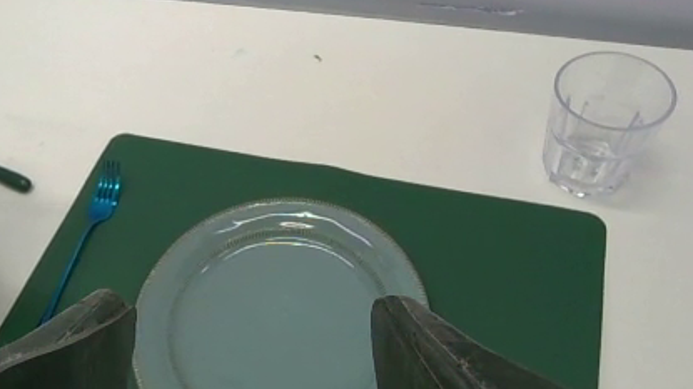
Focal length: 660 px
Q: What's the range from the camera to the blue utensil handle at (70, 266) in metres?
A: The blue utensil handle at (70, 266) is at a depth of 0.560 m.
Q: Please find the distance between the placemat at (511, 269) and the gripper's fingertips. I need it in metres.
A: The placemat is located 0.406 m from the end effector's fingertips.
Q: The blue utensil handle at (70, 266) is on the left or the right of the end effector?
A: To grasp the blue utensil handle at (70, 266), the jaws have to slide left.
Q: How far is the plate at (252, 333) beyond where the jaws currently end, along the gripper axis in metres?
A: Counting only the direction the gripper points, the plate is ahead of the jaw tips by 0.177 m.
